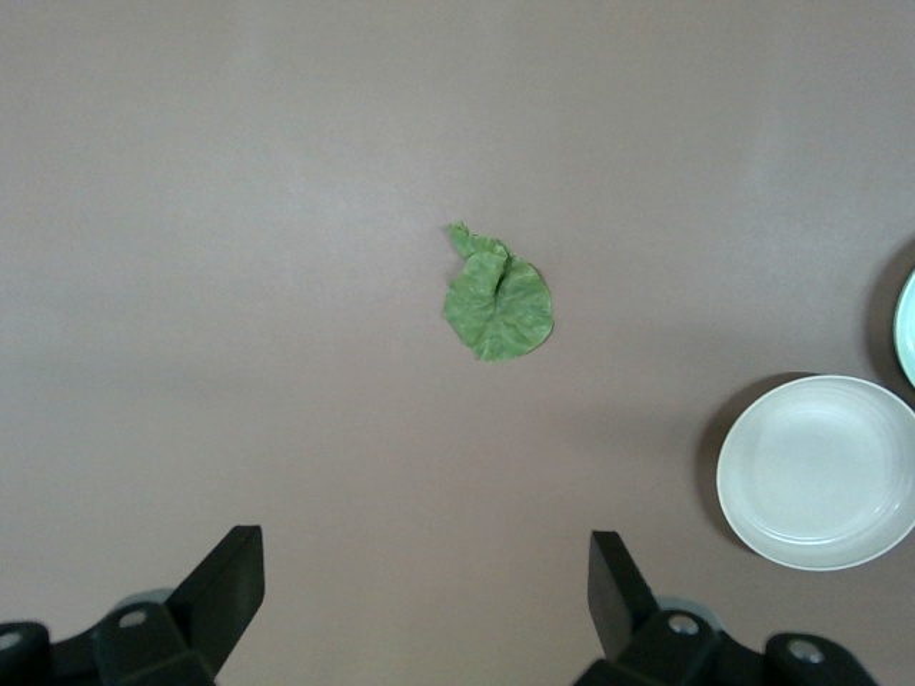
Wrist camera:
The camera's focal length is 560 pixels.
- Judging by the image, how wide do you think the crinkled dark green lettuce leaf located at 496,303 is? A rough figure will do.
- About 10 centimetres.
